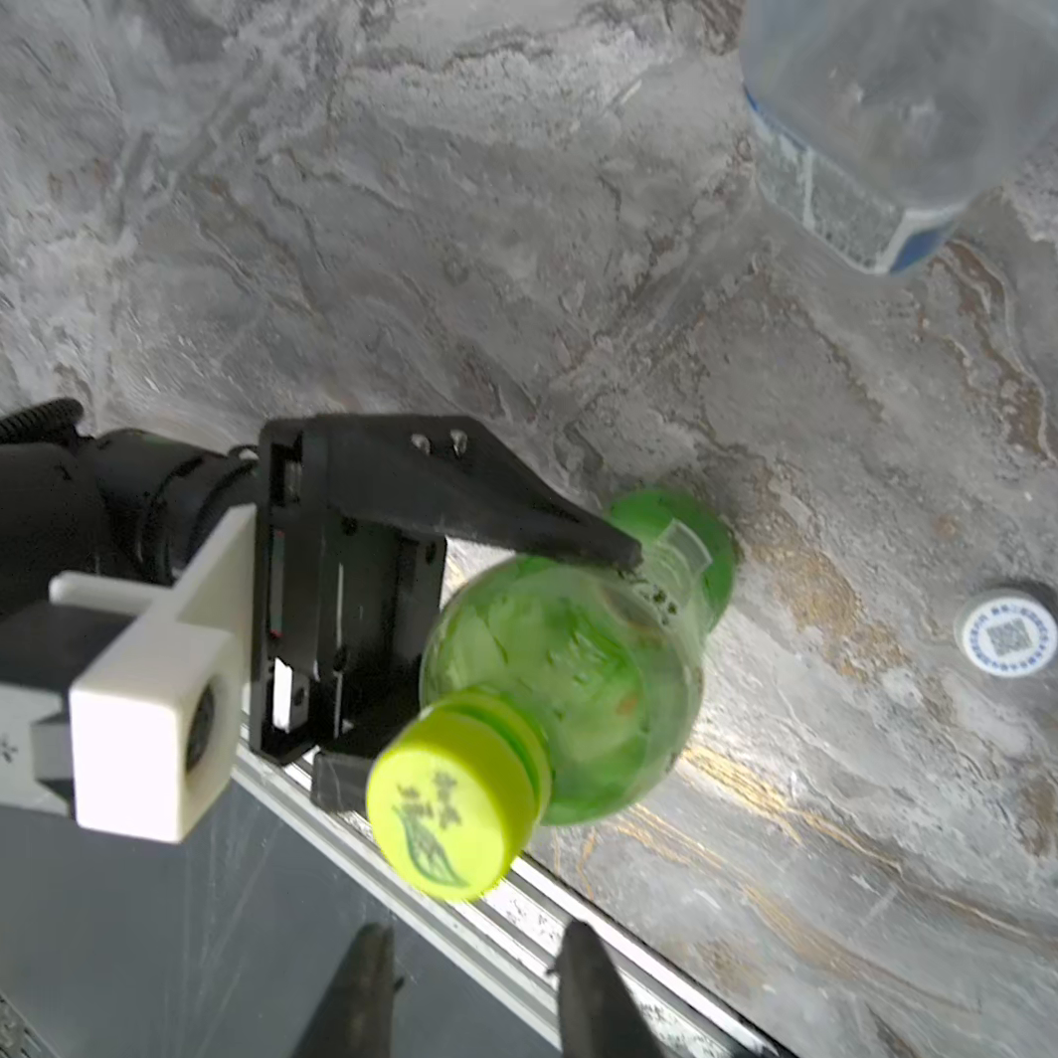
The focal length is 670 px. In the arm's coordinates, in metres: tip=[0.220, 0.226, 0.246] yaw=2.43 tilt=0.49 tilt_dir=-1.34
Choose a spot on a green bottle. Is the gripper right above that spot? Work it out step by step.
Green bottle: pixel (551, 730)
Spot straight below the gripper: (581, 794)
Offset right in the picture ≈ -0.007 m
Offset up in the picture ≈ 0.013 m
Picture right, in the arm's axes = (cos(yaw), sin(yaw)) = (cos(2.43), sin(2.43)) = (-0.757, 0.653)
Picture up, in the arm's axes = (-sin(yaw), cos(yaw)) = (-0.653, -0.757)
Move = offset right × picture right + offset up × picture up = -0.007 × (-0.757, 0.653) + 0.013 × (-0.653, -0.757) = (-0.003, -0.014) m
Target = tip + move = (0.220, 0.226) + (-0.003, -0.014) = (0.217, 0.212) m
Distance to move = √((-0.003)² + (-0.014)²) = 0.014 m
Lined up (within 0.02 m)? 0.014 < 0.02, so yes
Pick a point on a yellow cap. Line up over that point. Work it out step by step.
Yellow cap: pixel (458, 780)
Spot straight below the gripper: (581, 794)
Offset right in the picture ≈ -0.014 m
Offset up in the picture ≈ 0.014 m
Picture right, in the arm's axes = (cos(yaw), sin(yaw)) = (cos(2.43), sin(2.43)) = (-0.757, 0.653)
Picture up, in the arm's axes = (-sin(yaw), cos(yaw)) = (-0.653, -0.757)
Move = offset right × picture right + offset up × picture up = -0.014 × (-0.757, 0.653) + 0.014 × (-0.653, -0.757) = (0.001, -0.020) m
Target = tip + move = (0.220, 0.226) + (0.001, -0.020) = (0.221, 0.206) m
Distance to move = √(0.001² + (-0.020)²) = 0.02002 m
Lined up already (within 0.02 m)? 0.02002 ≥ 0.02, so no
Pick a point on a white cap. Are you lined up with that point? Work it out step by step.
White cap: pixel (1008, 626)
Spot straight below the gripper: (581, 794)
Offset right in the picture ≈ 0.118 m
Offset up in the picture ≈ 0.007 m
Picture right, in the arm's axes = (cos(yaw), sin(yaw)) = (cos(2.43), sin(2.43)) = (-0.757, 0.653)
Picture up, in the arm's axes = (-sin(yaw), cos(yaw)) = (-0.653, -0.757)
Move = offset right × picture right + offset up × picture up = 0.118 × (-0.757, 0.653) + 0.007 × (-0.653, -0.757) = (-0.094, 0.072) m
Target = tip + move = (0.220, 0.226) + (-0.094, 0.072) = (0.126, 0.298) m
Distance to move = √((-0.094)² + 0.072²) = 0.118 m
Lined up (within 0.02 m)? 0.118 ≥ 0.02, so no
